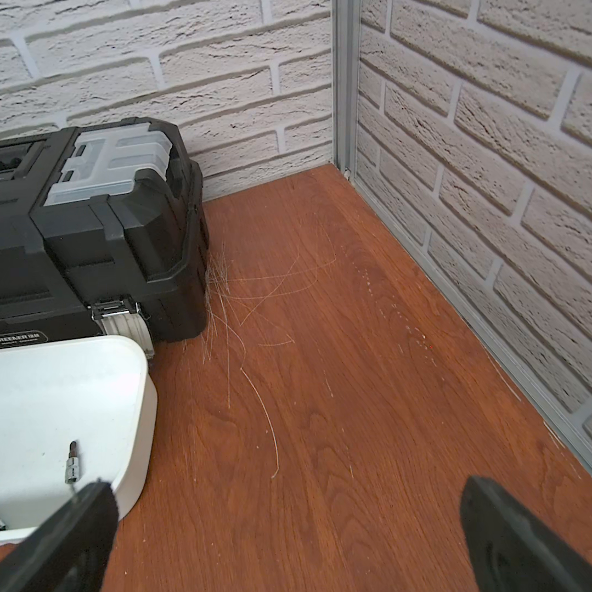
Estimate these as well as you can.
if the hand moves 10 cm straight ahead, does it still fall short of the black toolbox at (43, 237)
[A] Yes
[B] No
[A] Yes
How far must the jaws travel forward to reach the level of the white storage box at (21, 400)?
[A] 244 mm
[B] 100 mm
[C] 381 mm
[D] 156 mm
[A] 244 mm
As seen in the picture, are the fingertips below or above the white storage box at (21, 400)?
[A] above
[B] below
[B] below
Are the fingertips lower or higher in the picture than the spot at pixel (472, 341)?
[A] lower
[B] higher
[A] lower
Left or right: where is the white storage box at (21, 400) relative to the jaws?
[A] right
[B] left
[B] left
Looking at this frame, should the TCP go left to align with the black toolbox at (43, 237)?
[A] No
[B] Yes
[B] Yes
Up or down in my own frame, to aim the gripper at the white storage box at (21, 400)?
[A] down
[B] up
[A] down
